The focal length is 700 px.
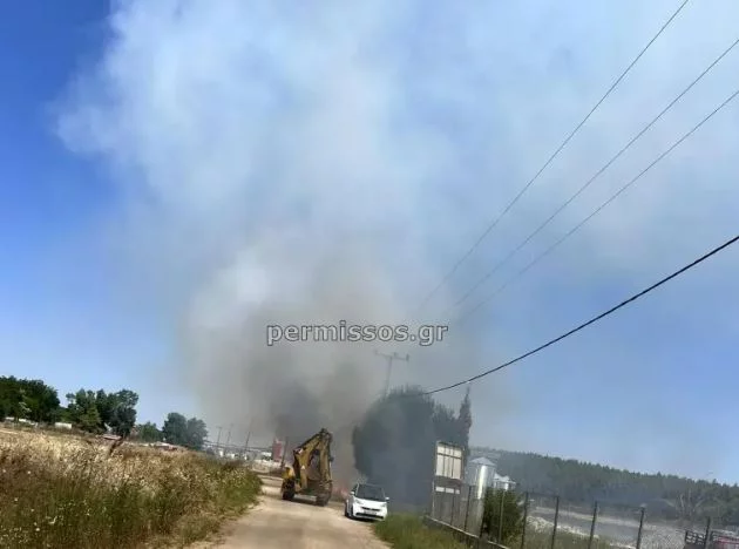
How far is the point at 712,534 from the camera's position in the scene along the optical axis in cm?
1073

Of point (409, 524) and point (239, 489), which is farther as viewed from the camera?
point (239, 489)

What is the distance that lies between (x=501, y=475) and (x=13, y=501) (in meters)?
40.8

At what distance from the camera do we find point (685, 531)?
36.7 ft

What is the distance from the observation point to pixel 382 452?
5253 centimetres

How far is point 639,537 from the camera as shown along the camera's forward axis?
450 inches

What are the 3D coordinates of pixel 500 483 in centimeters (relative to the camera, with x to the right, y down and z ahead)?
(464, 742, 2473)

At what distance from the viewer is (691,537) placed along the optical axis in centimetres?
1166

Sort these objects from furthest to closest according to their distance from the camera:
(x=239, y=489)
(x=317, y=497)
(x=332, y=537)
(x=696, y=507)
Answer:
1. (x=317, y=497)
2. (x=239, y=489)
3. (x=696, y=507)
4. (x=332, y=537)

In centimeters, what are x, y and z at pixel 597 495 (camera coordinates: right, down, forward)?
(1390, 1347, 4250)

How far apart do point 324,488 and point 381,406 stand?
68.2 feet

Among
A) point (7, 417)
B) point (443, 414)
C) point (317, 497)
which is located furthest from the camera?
point (7, 417)

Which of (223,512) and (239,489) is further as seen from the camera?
(239,489)

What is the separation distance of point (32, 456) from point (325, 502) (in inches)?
869

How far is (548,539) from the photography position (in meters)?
14.9

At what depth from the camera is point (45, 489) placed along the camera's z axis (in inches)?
402

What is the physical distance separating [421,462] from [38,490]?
136ft

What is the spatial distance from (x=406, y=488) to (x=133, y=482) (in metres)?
37.9

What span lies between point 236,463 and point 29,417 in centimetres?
4767

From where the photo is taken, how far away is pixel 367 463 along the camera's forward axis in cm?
5397

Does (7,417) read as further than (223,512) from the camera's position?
Yes

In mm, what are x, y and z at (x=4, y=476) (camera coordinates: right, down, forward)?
(-5541, 3068, 10578)

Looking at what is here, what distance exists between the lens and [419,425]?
54.3 m
